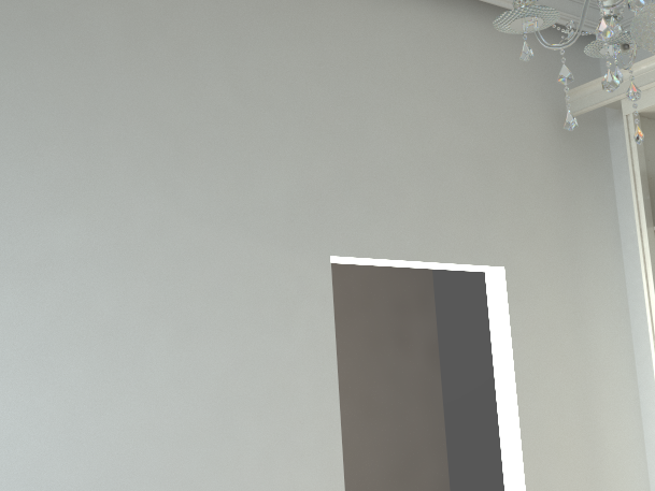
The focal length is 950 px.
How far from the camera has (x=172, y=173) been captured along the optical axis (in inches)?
127

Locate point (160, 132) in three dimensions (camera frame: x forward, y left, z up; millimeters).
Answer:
(3220, 554, 376)

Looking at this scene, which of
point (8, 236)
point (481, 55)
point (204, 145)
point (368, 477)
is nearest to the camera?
point (8, 236)

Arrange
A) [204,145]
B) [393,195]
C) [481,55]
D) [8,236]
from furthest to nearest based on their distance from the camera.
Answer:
[481,55] > [393,195] > [204,145] > [8,236]

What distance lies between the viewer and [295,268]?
3421 millimetres

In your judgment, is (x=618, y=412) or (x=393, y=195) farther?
(x=618, y=412)

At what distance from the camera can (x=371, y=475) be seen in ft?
17.7

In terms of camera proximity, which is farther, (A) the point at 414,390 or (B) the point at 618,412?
(A) the point at 414,390

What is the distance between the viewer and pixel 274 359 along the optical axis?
130 inches

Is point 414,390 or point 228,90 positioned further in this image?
point 414,390

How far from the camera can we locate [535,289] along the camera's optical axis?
4112mm

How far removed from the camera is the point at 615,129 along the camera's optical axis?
4591mm

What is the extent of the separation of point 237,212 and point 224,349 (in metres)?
0.48

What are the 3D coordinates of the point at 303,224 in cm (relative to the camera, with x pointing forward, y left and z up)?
(348, 8, 8)

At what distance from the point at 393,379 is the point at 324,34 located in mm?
2539

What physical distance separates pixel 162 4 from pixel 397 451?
10.4 feet

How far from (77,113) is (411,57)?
4.87 feet

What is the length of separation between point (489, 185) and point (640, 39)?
2.44m

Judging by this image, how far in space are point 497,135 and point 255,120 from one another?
1233 mm

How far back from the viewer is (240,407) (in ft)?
10.5

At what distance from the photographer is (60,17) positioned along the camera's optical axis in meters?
3.10

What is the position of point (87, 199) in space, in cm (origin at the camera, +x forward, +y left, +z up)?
(303, 75, 14)

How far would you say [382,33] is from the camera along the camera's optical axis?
3881 millimetres
